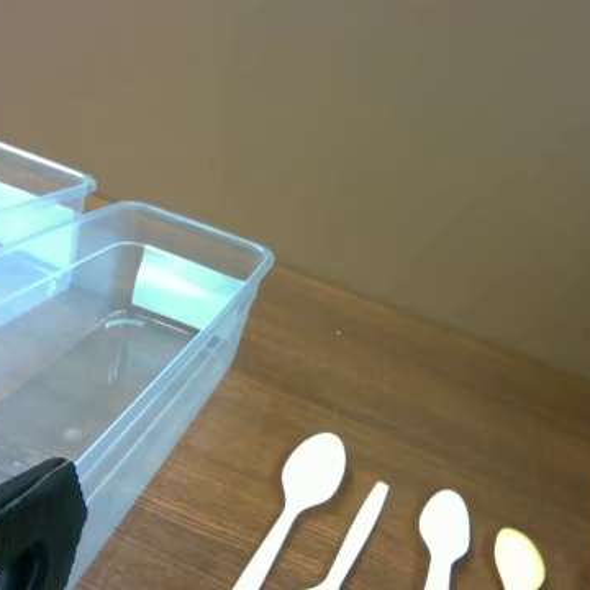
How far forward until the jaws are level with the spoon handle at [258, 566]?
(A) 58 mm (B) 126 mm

B

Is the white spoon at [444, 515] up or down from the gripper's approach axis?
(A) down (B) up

A

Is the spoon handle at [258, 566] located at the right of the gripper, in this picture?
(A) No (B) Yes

A

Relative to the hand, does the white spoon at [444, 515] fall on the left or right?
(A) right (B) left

A

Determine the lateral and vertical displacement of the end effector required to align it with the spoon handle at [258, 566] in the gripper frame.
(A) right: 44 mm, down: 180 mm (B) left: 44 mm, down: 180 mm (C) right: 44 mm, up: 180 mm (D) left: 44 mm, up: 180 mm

B

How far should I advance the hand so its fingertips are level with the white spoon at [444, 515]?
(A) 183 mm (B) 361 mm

A

